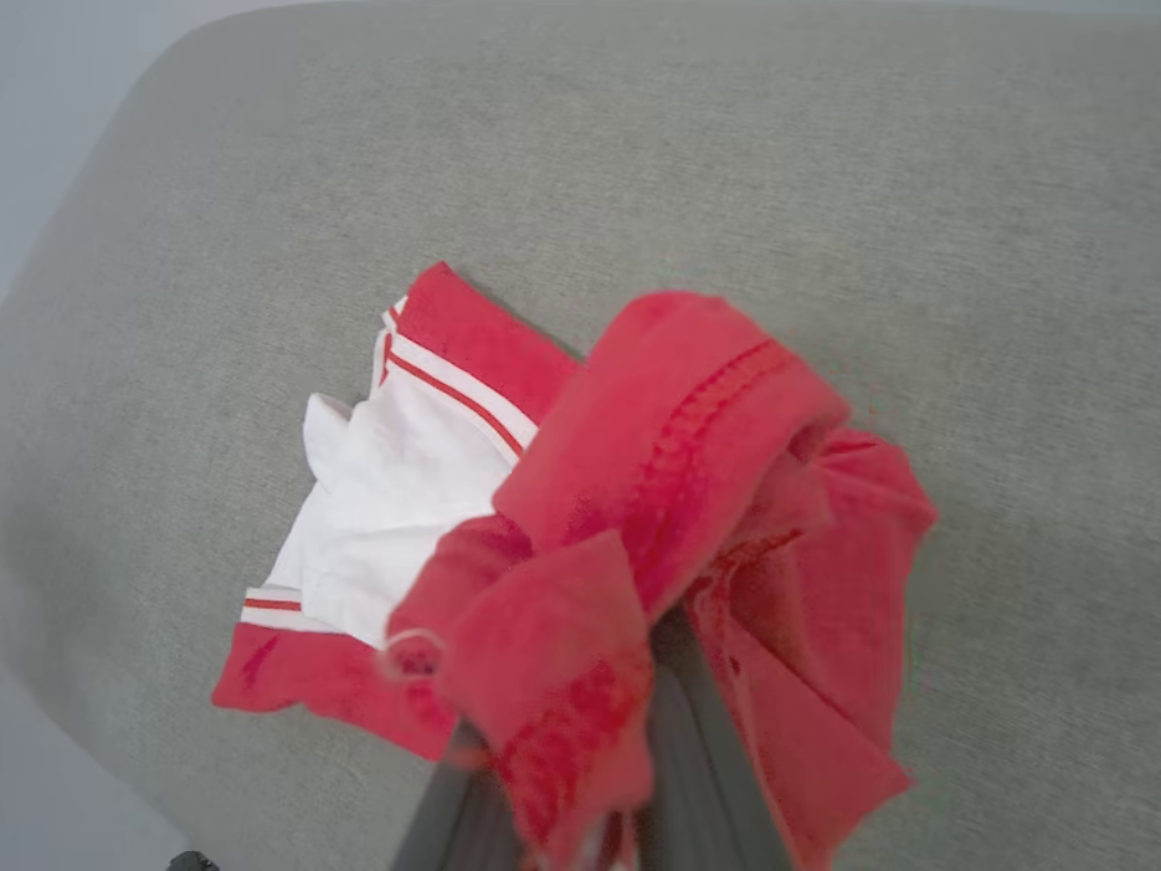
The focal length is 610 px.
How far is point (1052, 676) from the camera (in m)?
0.176
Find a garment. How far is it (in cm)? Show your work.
Location: (411, 456)
Endpoints: (328, 715), (474, 289)
Span in the image = sqrt((474 - 328)**2 + (715 - 289)**2) = 450 px
True span ~ 18.3 cm
Distance = focal length * true span / span in the image = 610 * 18.3 / 450 = 24.8 cm
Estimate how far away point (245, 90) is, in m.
0.429
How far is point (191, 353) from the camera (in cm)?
33.7
